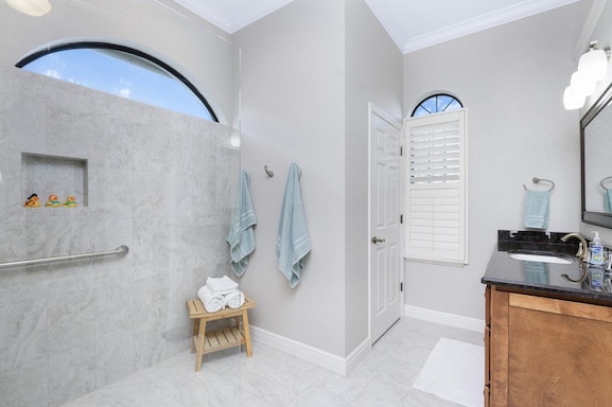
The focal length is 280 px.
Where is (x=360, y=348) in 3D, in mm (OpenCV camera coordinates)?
(424, 1120, 2159)

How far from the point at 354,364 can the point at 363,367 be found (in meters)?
0.07

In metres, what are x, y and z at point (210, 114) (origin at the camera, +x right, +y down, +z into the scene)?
(-0.87, -0.81, 2.66)

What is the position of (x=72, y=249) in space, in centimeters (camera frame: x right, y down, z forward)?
(-127, 25, 161)

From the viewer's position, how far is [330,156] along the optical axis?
208 cm

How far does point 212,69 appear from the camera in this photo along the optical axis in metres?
2.65

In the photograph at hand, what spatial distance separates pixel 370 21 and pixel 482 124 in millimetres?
1390

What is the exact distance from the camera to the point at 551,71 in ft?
7.63

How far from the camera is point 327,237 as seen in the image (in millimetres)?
2101

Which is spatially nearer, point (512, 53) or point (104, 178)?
point (104, 178)

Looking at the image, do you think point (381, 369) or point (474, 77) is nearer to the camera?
point (381, 369)

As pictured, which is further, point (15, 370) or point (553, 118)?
point (553, 118)

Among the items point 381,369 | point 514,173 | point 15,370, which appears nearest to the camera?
point 15,370

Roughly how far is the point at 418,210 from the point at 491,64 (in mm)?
1522

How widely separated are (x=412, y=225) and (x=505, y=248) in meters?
0.88

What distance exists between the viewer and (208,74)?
2646mm

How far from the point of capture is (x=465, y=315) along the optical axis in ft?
8.79

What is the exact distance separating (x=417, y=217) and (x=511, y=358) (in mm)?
1833

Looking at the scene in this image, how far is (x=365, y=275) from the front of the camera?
2283 mm

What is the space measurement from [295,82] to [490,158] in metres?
1.91

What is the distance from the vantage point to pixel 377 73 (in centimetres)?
248

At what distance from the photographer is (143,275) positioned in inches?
73.2

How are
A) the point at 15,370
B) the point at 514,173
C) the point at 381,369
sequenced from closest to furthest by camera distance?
1. the point at 15,370
2. the point at 381,369
3. the point at 514,173
